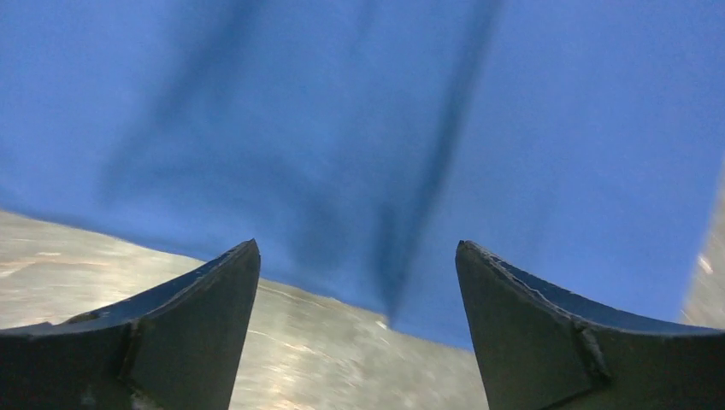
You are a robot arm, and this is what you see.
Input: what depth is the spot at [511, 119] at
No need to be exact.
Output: Approx. 26cm
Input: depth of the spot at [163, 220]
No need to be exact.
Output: Approx. 22cm
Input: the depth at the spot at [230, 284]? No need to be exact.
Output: Approx. 12cm
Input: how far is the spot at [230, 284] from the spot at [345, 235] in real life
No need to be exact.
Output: Approx. 13cm
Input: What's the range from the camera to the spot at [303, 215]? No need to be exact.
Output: Approx. 24cm
